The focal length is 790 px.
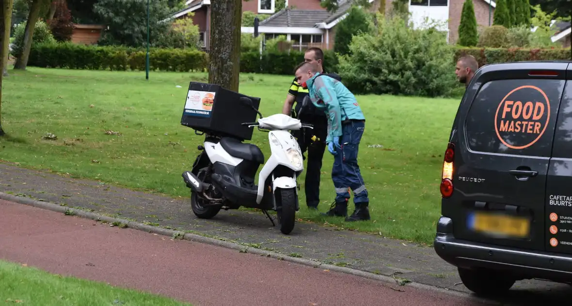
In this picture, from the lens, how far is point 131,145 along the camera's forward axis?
17.2 meters

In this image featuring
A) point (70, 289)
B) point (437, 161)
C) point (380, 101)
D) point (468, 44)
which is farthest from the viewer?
point (468, 44)

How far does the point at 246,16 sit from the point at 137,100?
1998 inches

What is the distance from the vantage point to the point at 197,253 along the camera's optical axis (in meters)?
7.37

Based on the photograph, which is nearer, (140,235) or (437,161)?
(140,235)

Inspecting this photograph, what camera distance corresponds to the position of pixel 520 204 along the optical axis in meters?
5.40

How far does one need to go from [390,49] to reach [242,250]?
103ft

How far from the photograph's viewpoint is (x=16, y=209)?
359 inches

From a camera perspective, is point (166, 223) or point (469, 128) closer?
point (469, 128)

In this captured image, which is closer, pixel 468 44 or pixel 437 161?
pixel 437 161

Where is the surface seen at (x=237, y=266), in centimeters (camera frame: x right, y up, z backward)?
(-43, -100, -693)

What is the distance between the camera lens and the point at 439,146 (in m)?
19.8

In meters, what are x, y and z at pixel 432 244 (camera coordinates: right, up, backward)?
(1.52, -0.95, -8.13)

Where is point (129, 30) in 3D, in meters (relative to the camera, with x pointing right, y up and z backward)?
(-12.71, 9.92, -63.66)

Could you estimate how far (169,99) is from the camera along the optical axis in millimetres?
28188

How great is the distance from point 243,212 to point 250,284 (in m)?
3.57

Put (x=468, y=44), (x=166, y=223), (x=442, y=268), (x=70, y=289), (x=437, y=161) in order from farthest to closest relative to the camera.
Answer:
(x=468, y=44) > (x=437, y=161) > (x=166, y=223) > (x=442, y=268) > (x=70, y=289)

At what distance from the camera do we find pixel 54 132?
1842cm

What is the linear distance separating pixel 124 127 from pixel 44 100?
6.16 meters

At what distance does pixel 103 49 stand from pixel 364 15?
16.8 m

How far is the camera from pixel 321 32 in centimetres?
6519

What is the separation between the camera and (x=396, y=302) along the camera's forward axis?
19.8 feet

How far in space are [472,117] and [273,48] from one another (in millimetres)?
49191
